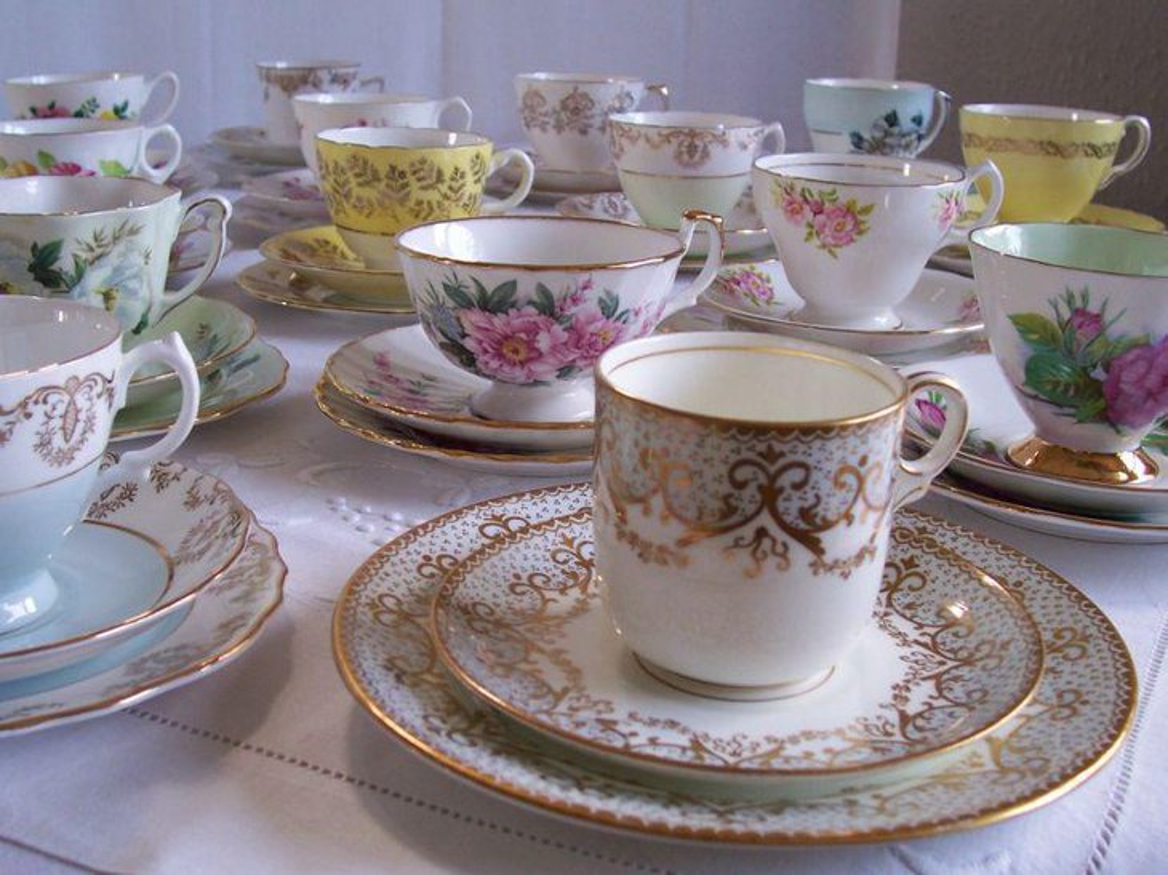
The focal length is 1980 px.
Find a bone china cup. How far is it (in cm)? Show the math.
Pixel: (751, 501)
Endpoints: (696, 690), (799, 341)
Apparent size = √((799 − 696)² + (690 − 341)²) = 364 px
Actual size ≈ 8.6 cm
Distance from the camera = focal length × actual size ÷ apparent size = 1980 × 8.6 ÷ 364 = 46.8 cm
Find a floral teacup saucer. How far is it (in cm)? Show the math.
Pixel: (919, 311)
Endpoints: (701, 298), (983, 323)
Apparent size = √((983 − 701)² + (323 − 298)²) = 283 px
Actual size ≈ 11.3 cm
Distance from the camera = focal length × actual size ÷ apparent size = 1980 × 11.3 ÷ 283 = 79.1 cm
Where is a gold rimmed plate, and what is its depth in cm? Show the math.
Pixel: (773, 744)
Endpoints: (437, 648), (1032, 691)
Apparent size = √((1032 − 437)² + (691 − 648)²) = 597 px
Actual size ≈ 14.4 cm
Distance from the camera = focal length × actual size ÷ apparent size = 1980 × 14.4 ÷ 597 = 47.8 cm
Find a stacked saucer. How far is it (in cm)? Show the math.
Pixel: (732, 754)
Endpoints: (335, 651), (1128, 722)
Apparent size = √((1128 − 335)² + (722 − 651)²) = 796 px
Actual size ≈ 18.8 cm
Distance from the camera = focal length × actual size ÷ apparent size = 1980 × 18.8 ÷ 796 = 46.8 cm
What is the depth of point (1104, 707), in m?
0.457
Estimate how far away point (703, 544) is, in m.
0.462
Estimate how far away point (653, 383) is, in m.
0.509
